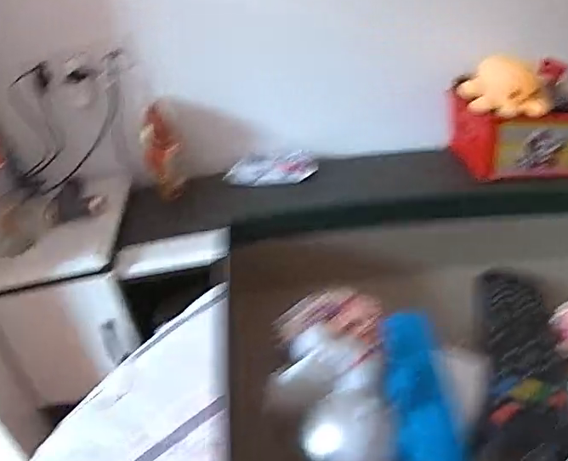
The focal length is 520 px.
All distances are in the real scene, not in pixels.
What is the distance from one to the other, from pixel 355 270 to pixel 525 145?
96.0 centimetres

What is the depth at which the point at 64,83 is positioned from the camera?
3.684 feet

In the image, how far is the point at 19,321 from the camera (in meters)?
0.98

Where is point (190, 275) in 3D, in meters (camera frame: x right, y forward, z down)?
(-0.184, 1.024, 0.086)

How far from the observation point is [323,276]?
330 millimetres

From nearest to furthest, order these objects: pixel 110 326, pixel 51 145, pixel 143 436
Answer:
pixel 143 436 → pixel 110 326 → pixel 51 145

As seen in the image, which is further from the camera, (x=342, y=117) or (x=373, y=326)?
(x=342, y=117)

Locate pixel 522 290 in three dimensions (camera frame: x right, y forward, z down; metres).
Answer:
(0.139, 0.283, 0.029)

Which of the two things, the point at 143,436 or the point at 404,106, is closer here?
the point at 143,436

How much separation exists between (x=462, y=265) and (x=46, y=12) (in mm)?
1100

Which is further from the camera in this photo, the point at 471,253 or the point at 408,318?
the point at 471,253

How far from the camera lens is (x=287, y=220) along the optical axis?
1.021 feet

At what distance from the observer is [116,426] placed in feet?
0.83

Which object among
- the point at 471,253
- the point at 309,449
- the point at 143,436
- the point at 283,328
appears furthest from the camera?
the point at 471,253

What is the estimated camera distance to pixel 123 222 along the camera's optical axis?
1.13m

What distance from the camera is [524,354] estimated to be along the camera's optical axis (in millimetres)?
224

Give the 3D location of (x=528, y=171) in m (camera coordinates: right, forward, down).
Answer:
(0.571, 1.145, -0.164)

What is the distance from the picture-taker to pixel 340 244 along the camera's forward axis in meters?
0.32

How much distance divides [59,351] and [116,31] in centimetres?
72.7

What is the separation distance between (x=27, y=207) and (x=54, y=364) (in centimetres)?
38.4

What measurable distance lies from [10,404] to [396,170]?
3.358ft

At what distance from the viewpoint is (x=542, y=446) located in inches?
6.90

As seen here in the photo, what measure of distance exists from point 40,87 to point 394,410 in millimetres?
1179
